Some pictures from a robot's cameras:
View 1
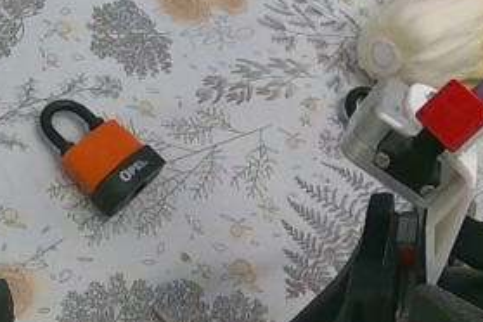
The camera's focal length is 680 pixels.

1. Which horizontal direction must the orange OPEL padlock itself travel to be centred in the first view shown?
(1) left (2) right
2
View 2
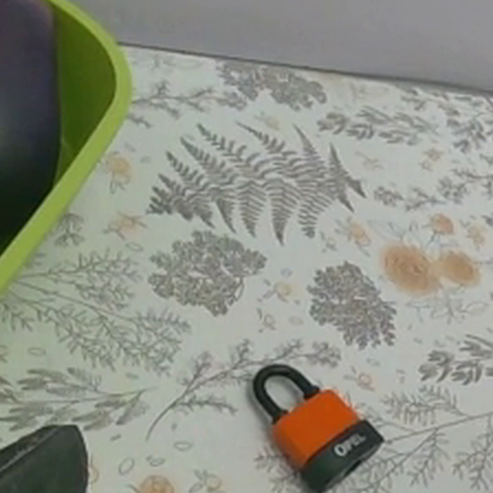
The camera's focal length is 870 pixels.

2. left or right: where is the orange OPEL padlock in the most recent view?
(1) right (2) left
1
